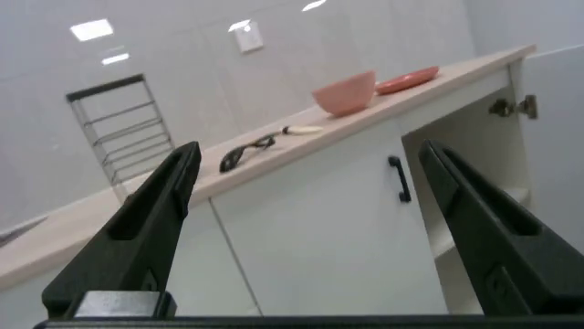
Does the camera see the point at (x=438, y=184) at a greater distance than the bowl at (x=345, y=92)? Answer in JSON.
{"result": false}
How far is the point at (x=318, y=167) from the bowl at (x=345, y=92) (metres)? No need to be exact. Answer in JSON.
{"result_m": 0.19}
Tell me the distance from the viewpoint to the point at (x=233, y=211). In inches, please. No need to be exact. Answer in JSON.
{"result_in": 20}
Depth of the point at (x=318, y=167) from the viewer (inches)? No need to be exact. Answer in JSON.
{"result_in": 22}
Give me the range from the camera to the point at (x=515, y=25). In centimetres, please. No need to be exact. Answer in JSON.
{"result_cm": 120}
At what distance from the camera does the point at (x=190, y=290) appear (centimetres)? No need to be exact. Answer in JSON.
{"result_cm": 50}
